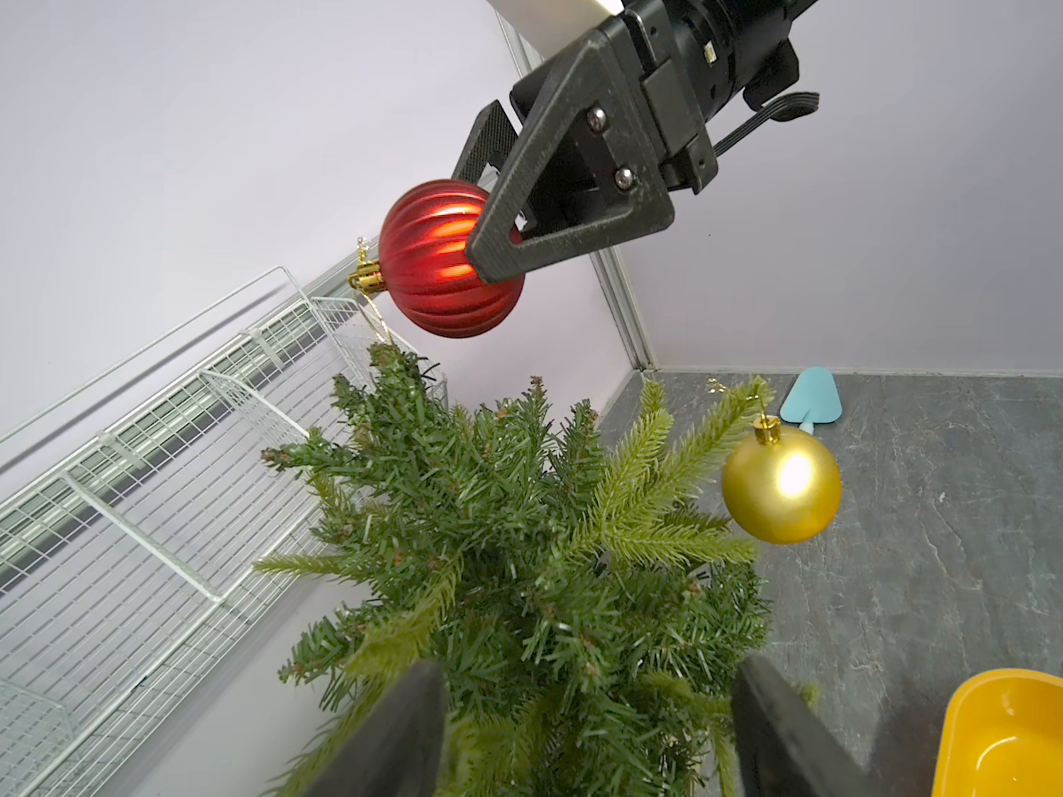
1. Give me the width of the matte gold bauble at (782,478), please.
~5.7 centimeters.
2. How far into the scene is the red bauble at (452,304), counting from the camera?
~17.4 centimeters.
